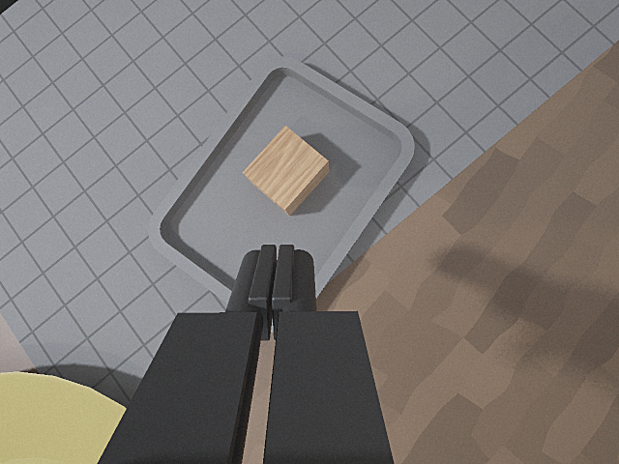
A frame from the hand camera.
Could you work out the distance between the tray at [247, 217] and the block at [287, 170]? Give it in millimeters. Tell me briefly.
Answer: About 45 millimeters.
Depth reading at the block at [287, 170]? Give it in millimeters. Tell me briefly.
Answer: It's 217 millimeters away.
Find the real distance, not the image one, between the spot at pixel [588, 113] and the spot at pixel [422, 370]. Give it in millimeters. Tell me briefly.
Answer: Roughly 195 millimeters in a straight line.
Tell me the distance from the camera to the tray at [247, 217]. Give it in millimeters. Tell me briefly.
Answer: Approximately 239 millimeters.
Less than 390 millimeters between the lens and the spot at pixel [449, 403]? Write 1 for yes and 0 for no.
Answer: 1
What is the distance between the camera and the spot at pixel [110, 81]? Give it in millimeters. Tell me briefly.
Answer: Looks like 263 millimeters.
